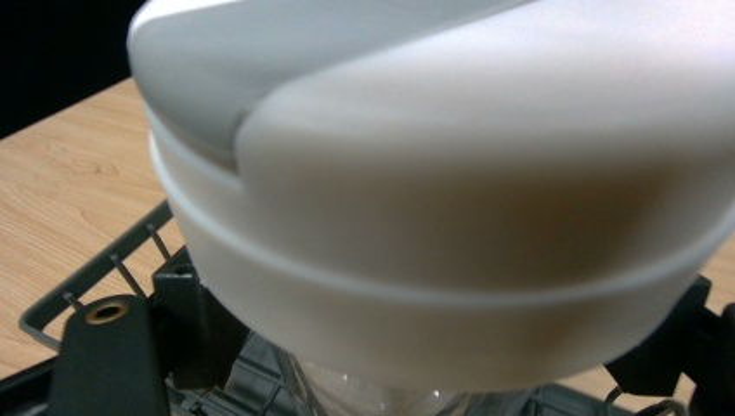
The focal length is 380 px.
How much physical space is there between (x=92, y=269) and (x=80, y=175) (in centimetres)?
27.4

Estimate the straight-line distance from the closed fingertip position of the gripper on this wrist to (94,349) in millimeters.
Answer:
76

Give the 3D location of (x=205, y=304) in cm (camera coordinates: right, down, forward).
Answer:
(-3.1, 1.9, 7.2)

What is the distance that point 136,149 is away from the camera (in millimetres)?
385

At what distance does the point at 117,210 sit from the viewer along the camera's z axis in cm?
31.8

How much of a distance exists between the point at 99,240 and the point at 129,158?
113 millimetres

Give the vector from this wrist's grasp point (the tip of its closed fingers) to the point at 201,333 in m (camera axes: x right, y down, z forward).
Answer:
(-0.041, 0.018, -0.040)

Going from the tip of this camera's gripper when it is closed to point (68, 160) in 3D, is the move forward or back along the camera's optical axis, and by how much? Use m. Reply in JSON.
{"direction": "forward", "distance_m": 0.261}

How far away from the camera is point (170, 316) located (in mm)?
72

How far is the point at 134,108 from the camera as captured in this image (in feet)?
1.477

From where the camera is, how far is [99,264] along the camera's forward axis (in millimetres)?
145

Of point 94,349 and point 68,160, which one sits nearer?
point 94,349

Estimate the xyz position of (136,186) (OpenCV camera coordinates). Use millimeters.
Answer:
(-211, -19, 343)

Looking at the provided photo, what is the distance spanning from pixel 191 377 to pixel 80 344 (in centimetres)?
2.4

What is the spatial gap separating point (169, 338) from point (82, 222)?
12.05 inches

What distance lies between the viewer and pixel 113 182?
0.346m

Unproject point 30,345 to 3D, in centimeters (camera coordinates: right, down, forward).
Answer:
(-20.6, 8.5, 23.0)

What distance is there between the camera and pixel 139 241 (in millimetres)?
159

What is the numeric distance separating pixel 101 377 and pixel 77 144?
444mm

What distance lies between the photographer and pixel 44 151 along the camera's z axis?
15.08 inches

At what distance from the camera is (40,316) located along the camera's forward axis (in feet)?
0.419
